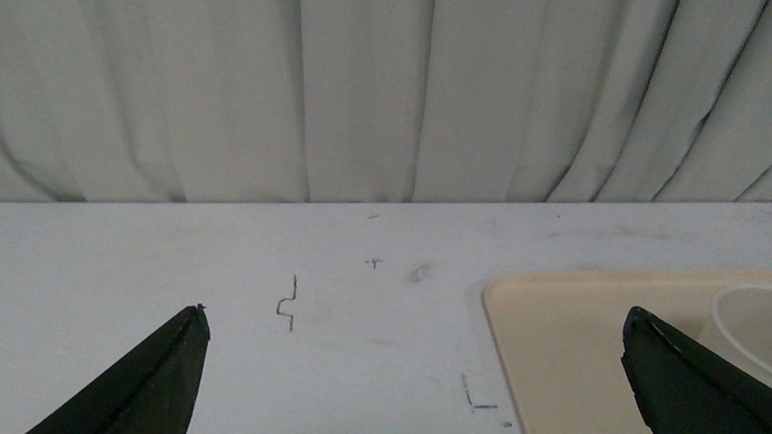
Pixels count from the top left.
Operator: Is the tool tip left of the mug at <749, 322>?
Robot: Yes.
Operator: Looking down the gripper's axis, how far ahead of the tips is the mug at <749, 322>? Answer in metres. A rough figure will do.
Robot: 0.20
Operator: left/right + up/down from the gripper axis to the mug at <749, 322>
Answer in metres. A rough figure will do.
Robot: 0.27 right; 0.20 down
